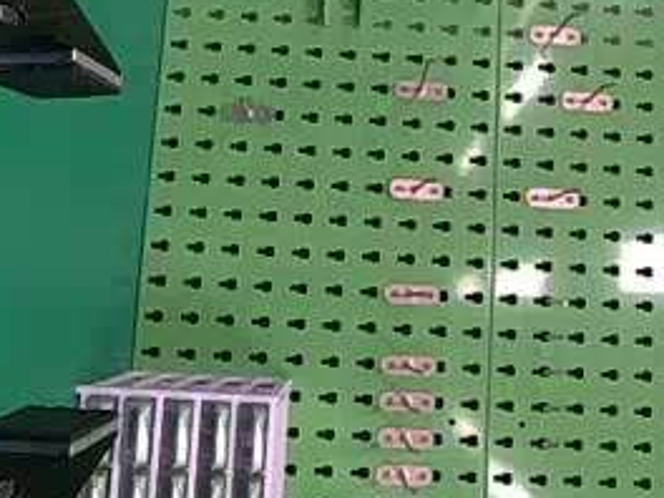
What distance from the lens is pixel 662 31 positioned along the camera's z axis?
797 millimetres

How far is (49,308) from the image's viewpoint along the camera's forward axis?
0.552m

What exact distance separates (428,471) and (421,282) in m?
0.261

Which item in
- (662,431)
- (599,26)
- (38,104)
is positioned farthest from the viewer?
(599,26)

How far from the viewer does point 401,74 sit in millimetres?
800

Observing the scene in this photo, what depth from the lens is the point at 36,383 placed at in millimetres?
536

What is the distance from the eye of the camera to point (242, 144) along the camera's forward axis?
81.2 cm

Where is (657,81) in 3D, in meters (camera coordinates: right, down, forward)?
(0.491, -0.252, 0.788)

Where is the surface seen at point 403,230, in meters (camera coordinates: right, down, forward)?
(0.104, -0.027, 0.775)

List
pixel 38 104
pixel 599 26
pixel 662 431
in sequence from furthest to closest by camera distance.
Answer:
pixel 599 26
pixel 662 431
pixel 38 104

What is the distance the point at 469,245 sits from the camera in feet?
2.532

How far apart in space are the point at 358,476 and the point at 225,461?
0.813 feet

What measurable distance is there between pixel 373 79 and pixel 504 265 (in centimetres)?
33.8

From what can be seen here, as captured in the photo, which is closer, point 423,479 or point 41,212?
point 41,212

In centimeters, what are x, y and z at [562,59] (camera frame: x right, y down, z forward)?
(34.7, -28.6, 79.7)

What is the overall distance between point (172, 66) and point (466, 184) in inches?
18.29

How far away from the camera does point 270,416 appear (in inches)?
23.78

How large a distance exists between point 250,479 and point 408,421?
0.252 m

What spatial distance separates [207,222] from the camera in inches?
30.86

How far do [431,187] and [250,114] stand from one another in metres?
0.284

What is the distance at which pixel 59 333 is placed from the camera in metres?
0.572

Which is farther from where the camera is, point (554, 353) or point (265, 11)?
point (265, 11)
